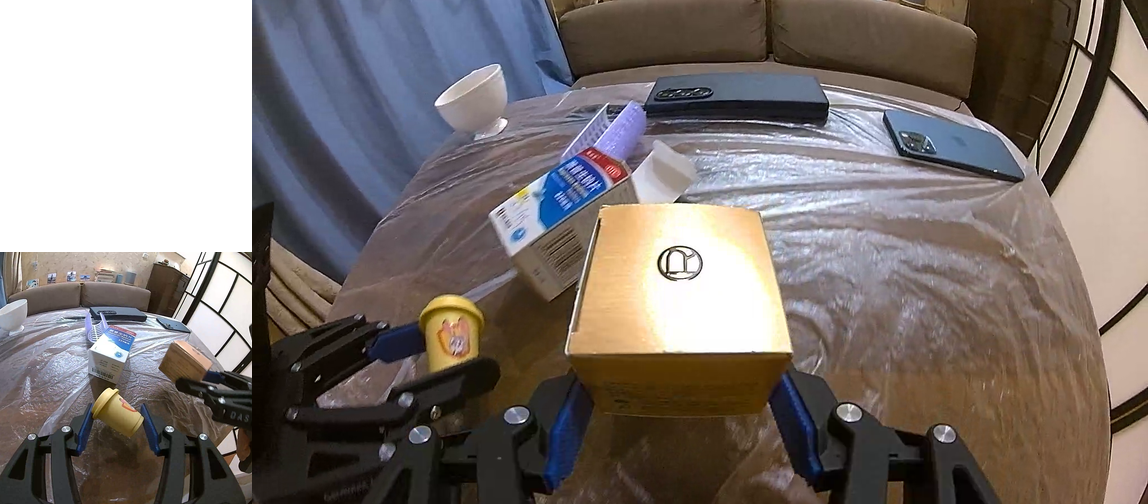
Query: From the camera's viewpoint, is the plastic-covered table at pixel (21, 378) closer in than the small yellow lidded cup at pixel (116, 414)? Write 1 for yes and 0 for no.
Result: 0
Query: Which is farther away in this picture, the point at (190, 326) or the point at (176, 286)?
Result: the point at (176, 286)
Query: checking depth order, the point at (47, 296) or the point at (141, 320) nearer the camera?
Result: the point at (141, 320)
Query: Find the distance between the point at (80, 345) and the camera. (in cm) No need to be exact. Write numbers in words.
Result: nineteen centimetres
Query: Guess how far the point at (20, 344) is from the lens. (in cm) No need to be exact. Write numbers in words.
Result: sixteen centimetres
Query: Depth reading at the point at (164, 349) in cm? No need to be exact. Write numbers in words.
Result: twenty-five centimetres
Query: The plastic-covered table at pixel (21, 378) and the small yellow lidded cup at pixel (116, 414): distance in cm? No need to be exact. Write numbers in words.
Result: fifteen centimetres
